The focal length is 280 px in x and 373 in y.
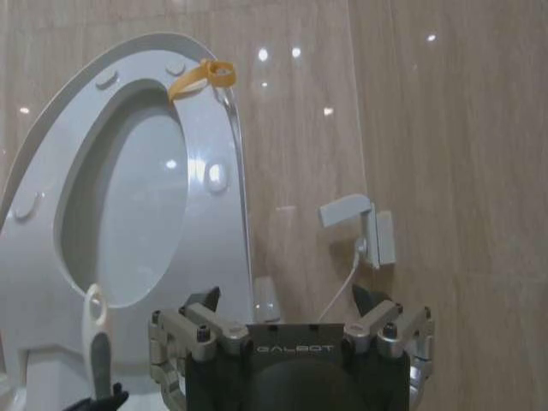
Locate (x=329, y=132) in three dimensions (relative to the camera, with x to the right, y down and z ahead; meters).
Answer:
(0.151, -0.173, 0.794)

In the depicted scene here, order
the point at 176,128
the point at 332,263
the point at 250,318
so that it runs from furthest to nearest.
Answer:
the point at 332,263 > the point at 176,128 > the point at 250,318

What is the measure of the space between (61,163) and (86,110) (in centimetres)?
8.3

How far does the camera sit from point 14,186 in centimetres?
42.5

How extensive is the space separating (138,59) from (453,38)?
51.1 cm

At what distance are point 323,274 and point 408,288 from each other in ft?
0.842

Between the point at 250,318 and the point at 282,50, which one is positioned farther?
the point at 282,50

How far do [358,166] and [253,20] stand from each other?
0.455 m

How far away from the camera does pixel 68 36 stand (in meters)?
0.829

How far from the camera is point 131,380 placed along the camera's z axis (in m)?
0.419

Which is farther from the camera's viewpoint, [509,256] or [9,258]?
[9,258]

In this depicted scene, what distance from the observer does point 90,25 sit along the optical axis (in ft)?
2.731

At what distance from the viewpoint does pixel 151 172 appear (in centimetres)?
48.9

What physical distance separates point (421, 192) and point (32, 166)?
62.6cm

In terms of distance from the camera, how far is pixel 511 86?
27.2 cm

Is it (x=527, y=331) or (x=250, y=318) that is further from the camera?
(x=250, y=318)

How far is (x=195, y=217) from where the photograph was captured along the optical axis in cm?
39.6

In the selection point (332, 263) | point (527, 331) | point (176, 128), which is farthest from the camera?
point (332, 263)

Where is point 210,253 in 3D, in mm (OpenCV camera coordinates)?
(-94, 43, 389)

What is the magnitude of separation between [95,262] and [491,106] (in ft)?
1.880

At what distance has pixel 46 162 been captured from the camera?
442mm

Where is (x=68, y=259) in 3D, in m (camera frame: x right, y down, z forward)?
(-0.315, 0.053, 0.414)

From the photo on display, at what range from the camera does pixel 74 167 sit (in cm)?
44.4
